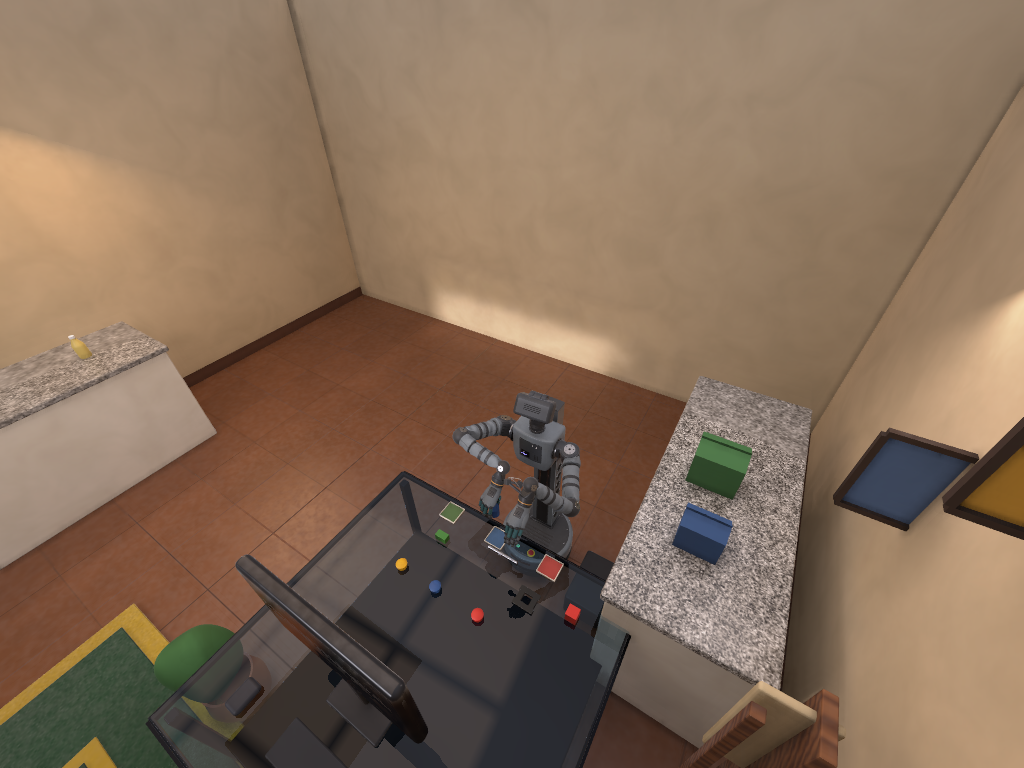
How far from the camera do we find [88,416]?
289.4 centimetres

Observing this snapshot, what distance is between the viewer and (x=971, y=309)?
168.8 cm

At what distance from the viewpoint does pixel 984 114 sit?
83.27 inches

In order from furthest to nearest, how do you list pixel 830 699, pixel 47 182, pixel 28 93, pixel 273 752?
pixel 47 182
pixel 28 93
pixel 273 752
pixel 830 699

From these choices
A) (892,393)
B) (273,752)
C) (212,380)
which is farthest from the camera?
(212,380)

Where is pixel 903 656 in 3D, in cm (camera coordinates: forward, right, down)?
(130.9, 119.4, 83.1)

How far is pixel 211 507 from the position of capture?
3117mm

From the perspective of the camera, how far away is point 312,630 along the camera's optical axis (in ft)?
3.71

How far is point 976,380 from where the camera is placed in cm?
147.5

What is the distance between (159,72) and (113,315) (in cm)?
192.1

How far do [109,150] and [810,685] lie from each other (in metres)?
5.39

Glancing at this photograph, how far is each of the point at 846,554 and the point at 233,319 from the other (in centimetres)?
517.1

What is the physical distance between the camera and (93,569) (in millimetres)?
2761

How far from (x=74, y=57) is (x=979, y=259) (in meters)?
5.29

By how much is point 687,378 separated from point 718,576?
233.2cm

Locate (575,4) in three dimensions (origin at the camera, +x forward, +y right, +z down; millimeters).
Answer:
(2749, 407, -2431)

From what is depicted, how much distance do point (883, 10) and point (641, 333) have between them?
90.06 inches

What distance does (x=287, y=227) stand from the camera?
451.7 cm

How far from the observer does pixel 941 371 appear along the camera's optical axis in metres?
1.74

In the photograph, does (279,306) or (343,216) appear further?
(343,216)

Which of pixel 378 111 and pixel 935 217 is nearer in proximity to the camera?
pixel 935 217

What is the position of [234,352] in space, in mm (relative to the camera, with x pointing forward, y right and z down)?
(4459, -2884, -327)

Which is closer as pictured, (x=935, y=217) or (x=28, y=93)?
(x=935, y=217)
